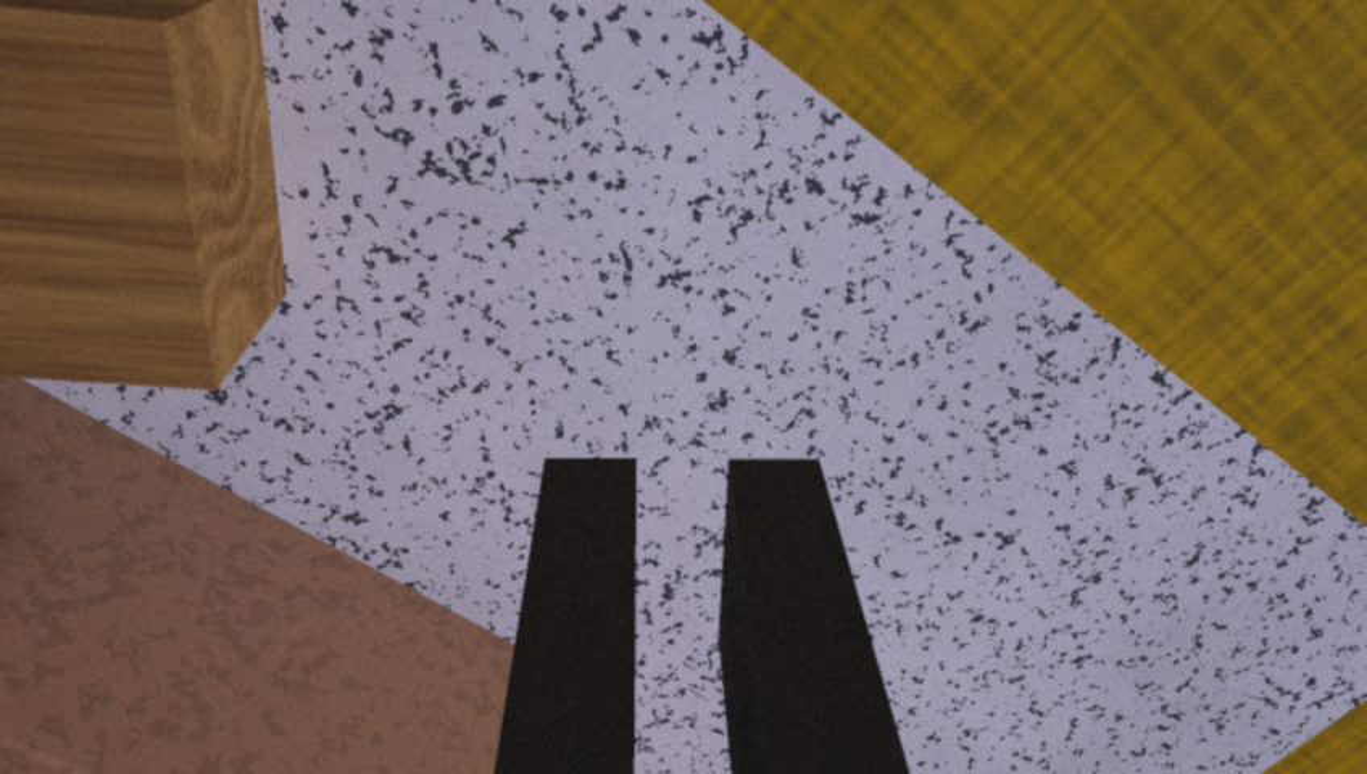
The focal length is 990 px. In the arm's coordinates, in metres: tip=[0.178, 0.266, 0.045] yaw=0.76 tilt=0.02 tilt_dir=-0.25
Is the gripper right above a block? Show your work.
Block: pixel (134, 191)
Where the gripper would land: (659, 257)
Offset right in the image: about -0.067 m
Offset up in the image: about 0.022 m
Image right, in the arm's axes = (cos(yaw), sin(yaw)) = (cos(0.76), sin(0.76)) = (0.725, 0.689)
Image up, in the arm's axes = (-sin(yaw), cos(yaw)) = (-0.689, 0.725)
Move = offset right * image right + offset up * image up = -0.067 * (0.725, 0.689) + 0.022 * (-0.689, 0.725) = (-0.064, -0.030) m
New position = tip + move = (0.178, 0.266) + (-0.064, -0.030) = (0.114, 0.236) m
Distance to move = sqrt((-0.064)^2 + (-0.030)^2) = 0.071 m
Lined up (within 0.02 m)? 0.071 >= 0.02, so no
